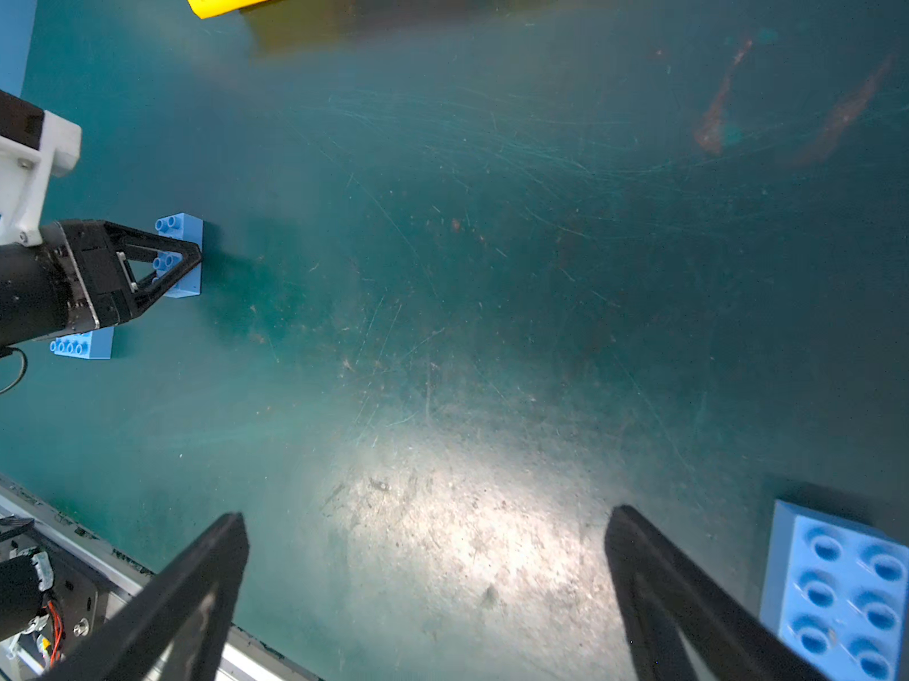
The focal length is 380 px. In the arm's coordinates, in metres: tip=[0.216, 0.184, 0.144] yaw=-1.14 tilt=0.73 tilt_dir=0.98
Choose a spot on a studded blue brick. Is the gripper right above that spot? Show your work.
Studded blue brick: pixel (836, 589)
Going straight down, the gripper lands at: (509, 445)
Error right in the picture: about 0.123 m
Error up in the picture: about -0.040 m
Picture right, in the arm's axes = (cos(yaw), sin(yaw)) = (cos(-1.14), sin(-1.14)) = (0.418, -0.909)
Picture up, in the arm's axes = (-sin(yaw), cos(yaw)) = (0.909, 0.418)
Move = error right * picture right + error up * picture up = 0.123 * (0.418, -0.909) + (-0.040) * (0.909, 0.418) = (0.015, -0.129) m
New position = tip + move = (0.216, 0.184) + (0.015, -0.129) = (0.231, 0.055) m
Distance to move = sqrt(0.015^2 + (-0.129)^2) = 0.130 m
Lined up (within 0.02 m)? 0.130 >= 0.02, so no
